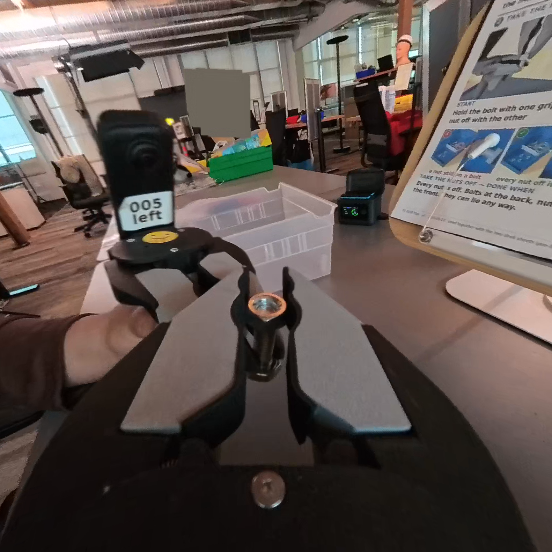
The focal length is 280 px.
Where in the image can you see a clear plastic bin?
[258, 221]

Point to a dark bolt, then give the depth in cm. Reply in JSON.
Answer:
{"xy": [263, 350], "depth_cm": 12.2}

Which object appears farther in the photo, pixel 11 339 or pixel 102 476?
pixel 11 339

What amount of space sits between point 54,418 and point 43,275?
3.494 metres

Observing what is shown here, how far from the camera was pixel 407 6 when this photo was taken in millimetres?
5326

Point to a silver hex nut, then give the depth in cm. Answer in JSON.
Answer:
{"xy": [266, 306], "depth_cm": 11.7}

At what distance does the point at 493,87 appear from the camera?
0.262m

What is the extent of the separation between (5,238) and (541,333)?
22.046 ft

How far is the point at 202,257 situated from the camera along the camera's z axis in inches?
8.06

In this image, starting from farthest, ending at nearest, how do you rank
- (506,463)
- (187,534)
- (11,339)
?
(11,339), (506,463), (187,534)

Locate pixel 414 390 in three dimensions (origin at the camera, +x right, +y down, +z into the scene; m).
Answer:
(0.036, 0.030, 0.072)

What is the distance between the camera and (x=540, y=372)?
229 mm

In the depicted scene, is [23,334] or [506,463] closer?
[506,463]

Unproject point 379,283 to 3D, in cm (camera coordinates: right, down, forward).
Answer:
(13.7, 1.5, 37.8)

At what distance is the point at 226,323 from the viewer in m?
0.093

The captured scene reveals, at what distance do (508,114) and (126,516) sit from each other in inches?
13.46

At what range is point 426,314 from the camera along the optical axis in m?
0.312

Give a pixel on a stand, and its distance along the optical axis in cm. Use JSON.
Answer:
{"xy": [525, 321], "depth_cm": 27.5}

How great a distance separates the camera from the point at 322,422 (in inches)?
2.58

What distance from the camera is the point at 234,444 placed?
0.213 metres

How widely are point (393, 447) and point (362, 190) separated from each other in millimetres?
576
